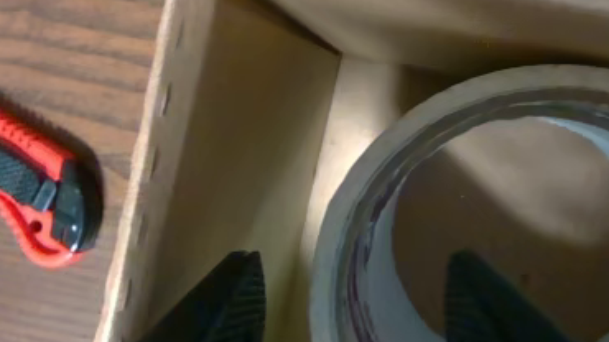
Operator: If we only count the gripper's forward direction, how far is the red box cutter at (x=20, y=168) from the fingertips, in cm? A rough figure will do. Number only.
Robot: 9
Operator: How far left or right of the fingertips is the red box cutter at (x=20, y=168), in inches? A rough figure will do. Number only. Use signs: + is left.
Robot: 5
